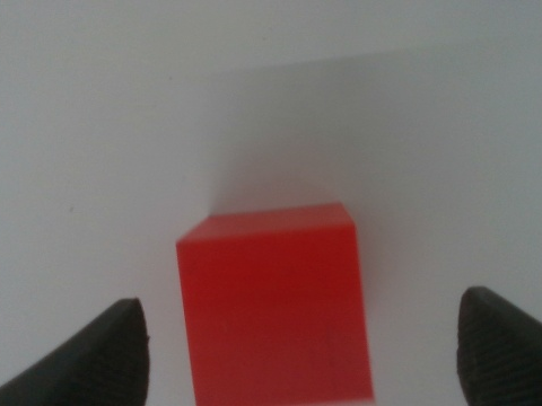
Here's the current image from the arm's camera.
Please report the distance between the lens and pixel (x=462, y=50). [millimeters]

178

Please report the distance between the lens and pixel (x=238, y=372). [millimeters]

147

i need the depth for pixel (x=338, y=36)
[millimeters]

181

How far does the camera sit from pixel (x=167, y=122)? [millimeters]

186

